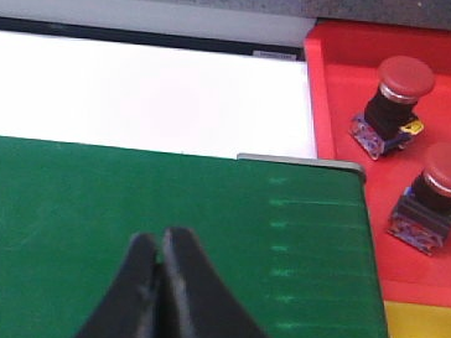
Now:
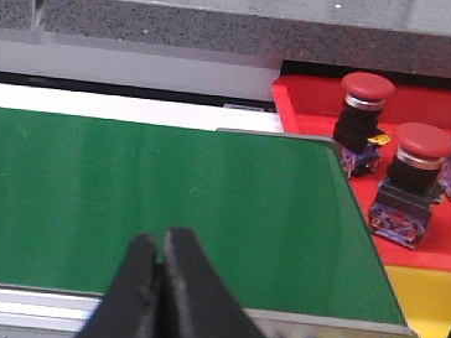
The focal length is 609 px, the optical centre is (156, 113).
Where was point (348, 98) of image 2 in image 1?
[383, 87]
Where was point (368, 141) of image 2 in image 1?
[400, 129]
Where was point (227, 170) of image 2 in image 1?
[245, 219]
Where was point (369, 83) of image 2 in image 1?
[407, 78]
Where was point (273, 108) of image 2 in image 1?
[304, 60]
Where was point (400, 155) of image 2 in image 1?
[427, 178]
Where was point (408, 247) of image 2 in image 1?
[424, 252]
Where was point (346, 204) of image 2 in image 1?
[361, 263]
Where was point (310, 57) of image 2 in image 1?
[349, 15]
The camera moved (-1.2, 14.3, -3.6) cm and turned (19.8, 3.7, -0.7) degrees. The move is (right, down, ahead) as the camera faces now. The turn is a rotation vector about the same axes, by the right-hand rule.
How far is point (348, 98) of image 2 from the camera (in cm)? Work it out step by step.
Same point in image 1: (383, 87)
Lens distortion: small
Without the rotation = (383, 87) rotated by (-19.8, -3.7, 0.7) degrees = (347, 304)
Disparity in y = 304 - 98 = 206 px
Pixels from centre = 304 - 113 = 191 px
Depth = (focal length * move down - pixels from centre * move ahead) / disparity = (609 * 14.3 - 191 * (-3.6)) / 206 = (8708.7 - (-687.6)) / 206 = 9396.3 / 206 = 45.6 cm
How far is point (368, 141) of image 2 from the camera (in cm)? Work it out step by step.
Same point in image 1: (400, 129)
Lens distortion: small
Without the rotation = (400, 129) rotated by (-19.8, -3.7, 0.7) degrees = (369, 350)
Disparity in y = 350 - 141 = 209 px
Pixels from centre = 350 - 113 = 237 px
Depth = (focal length * move down - pixels from centre * move ahead) / disparity = (609 * 14.3 - 237 * (-3.6)) / 209 = (8708.7 - (-853.2)) / 209 = 9561.9 / 209 = 45.8 cm
